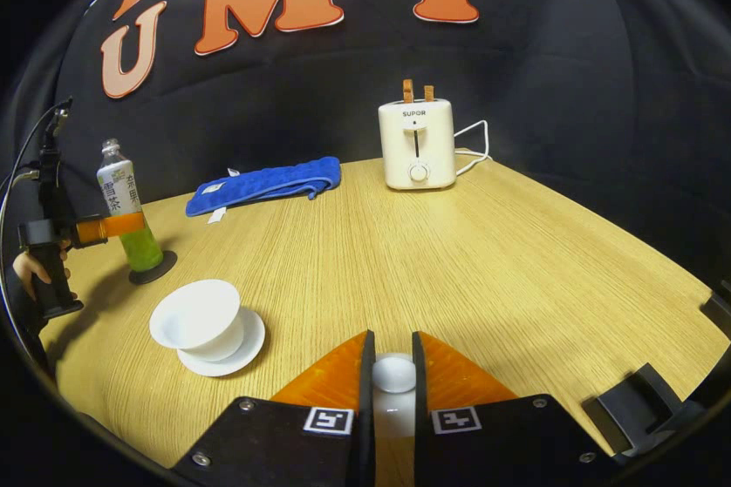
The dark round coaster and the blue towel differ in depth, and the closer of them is the dark round coaster.
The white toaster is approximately 0.128 m in width.
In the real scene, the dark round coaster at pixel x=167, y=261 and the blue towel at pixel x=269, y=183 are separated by 0.287 m, point to point.
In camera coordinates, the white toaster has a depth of 0.443 m.
